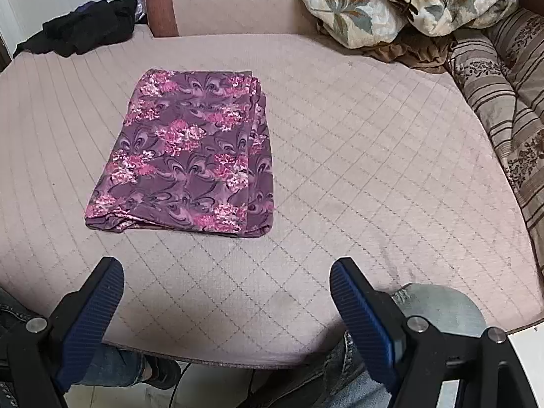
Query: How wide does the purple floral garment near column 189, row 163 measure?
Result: Roughly 22.2 cm.
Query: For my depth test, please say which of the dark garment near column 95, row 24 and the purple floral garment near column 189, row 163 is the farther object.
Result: The dark garment.
